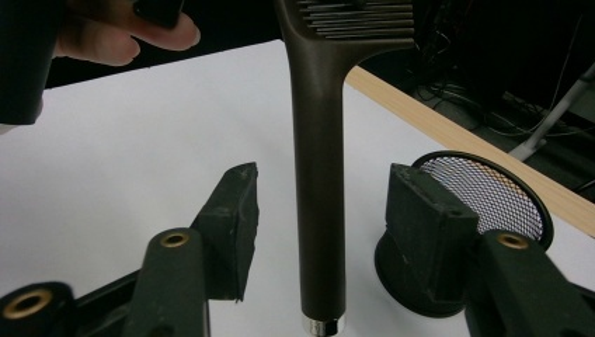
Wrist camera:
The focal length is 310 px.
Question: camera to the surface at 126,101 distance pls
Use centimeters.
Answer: 39.5 cm

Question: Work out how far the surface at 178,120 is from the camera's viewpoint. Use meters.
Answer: 0.379 m

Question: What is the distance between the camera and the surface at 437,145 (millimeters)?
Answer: 398 mm

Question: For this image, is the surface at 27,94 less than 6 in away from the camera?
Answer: Yes

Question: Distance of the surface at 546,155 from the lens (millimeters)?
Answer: 1522 mm

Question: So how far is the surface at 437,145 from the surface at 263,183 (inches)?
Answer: 9.4 in

